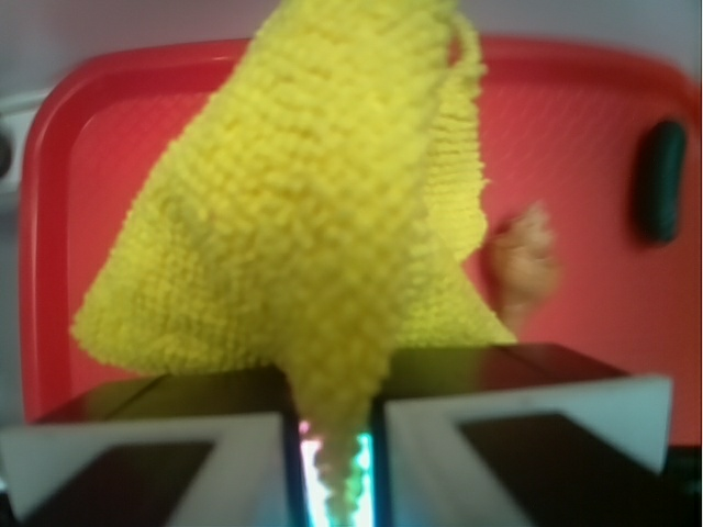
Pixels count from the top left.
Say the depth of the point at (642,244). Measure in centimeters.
18.2
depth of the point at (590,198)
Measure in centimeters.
18.2
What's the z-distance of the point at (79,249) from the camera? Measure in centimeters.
17.6
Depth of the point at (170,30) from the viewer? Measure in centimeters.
16.2
